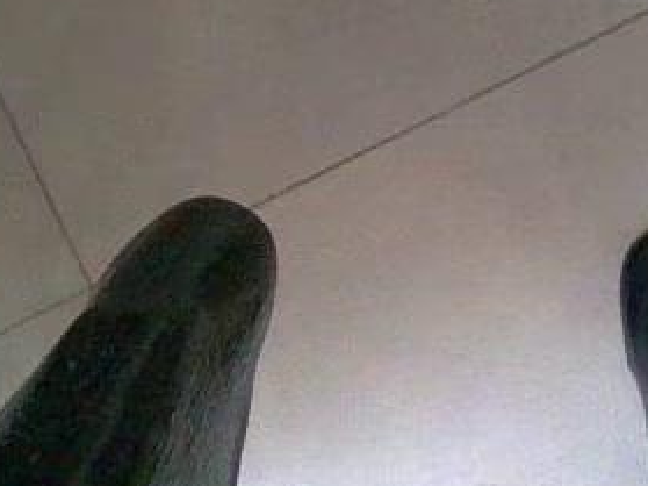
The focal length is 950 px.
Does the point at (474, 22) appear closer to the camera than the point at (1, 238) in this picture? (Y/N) Y
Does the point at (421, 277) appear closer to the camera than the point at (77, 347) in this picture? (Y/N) N
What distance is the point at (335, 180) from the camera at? 665 mm
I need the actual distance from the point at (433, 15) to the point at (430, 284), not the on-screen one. 185 mm
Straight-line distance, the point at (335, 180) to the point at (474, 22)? 145 mm
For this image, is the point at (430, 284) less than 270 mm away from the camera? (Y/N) N
